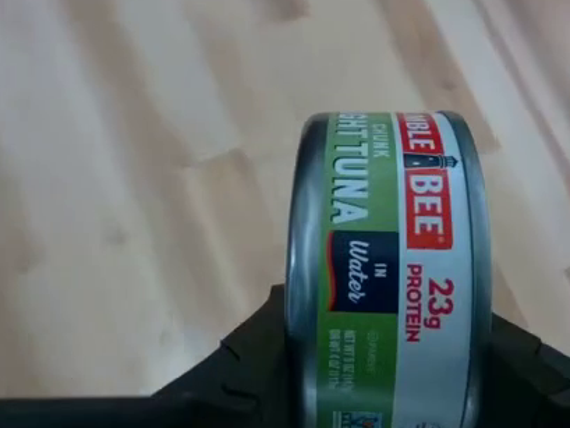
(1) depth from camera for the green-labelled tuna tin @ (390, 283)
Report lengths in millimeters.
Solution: 74 mm.
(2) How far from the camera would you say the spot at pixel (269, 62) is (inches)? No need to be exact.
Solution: About 13 in from the camera.
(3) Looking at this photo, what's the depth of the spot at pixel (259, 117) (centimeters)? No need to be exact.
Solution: Roughly 33 cm.
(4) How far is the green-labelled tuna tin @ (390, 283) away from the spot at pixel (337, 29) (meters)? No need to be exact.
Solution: 0.31 m or so.
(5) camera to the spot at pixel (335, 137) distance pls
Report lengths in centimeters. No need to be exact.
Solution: Depth: 9 cm.
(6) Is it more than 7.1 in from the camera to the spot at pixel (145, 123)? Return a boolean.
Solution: true
